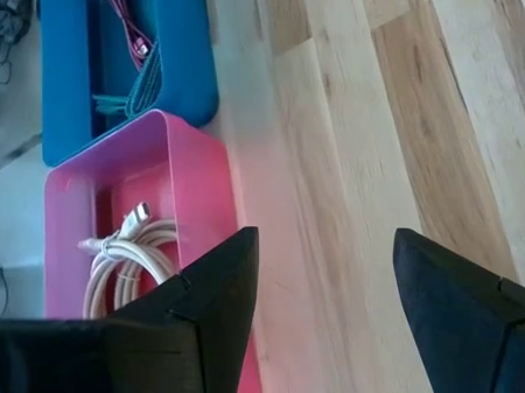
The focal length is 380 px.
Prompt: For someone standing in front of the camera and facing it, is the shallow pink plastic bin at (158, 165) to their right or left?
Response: right

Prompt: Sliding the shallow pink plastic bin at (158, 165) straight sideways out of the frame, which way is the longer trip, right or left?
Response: right

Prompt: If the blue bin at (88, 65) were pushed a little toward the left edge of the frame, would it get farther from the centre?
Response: yes

